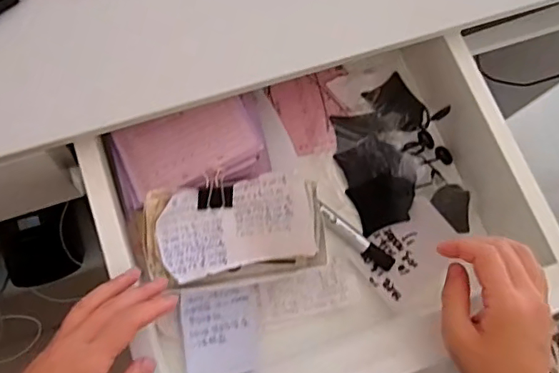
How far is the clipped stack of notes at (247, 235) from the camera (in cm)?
49.2
